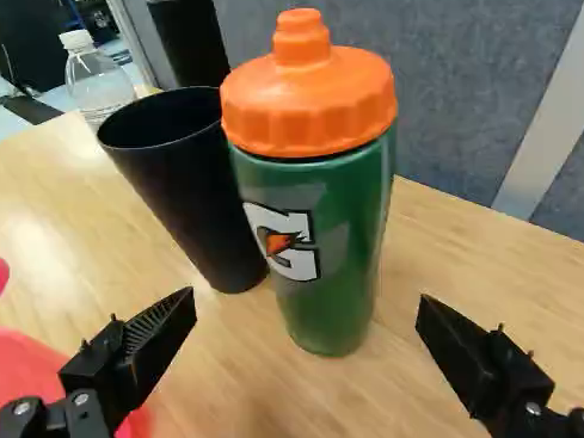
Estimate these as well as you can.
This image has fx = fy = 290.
Question: How far are pixel <178, 42> and pixel <312, 103> from each other? Use cm. Number only.
Answer: 34.1

Question: Which is farther out, pixel <178, 42> or pixel <80, 13>?
Answer: pixel <80, 13>

Question: Report the depth value at pixel <8, 366>. Use cm. Number only.
Answer: 13.1

Question: Depth order question: does pixel <216, 369> come after pixel <465, 328> going away from the camera? Reply YES or NO.
Answer: YES

Question: Find the distance between pixel <312, 103> and the camera. Use cm. Number only.
Answer: 9.7

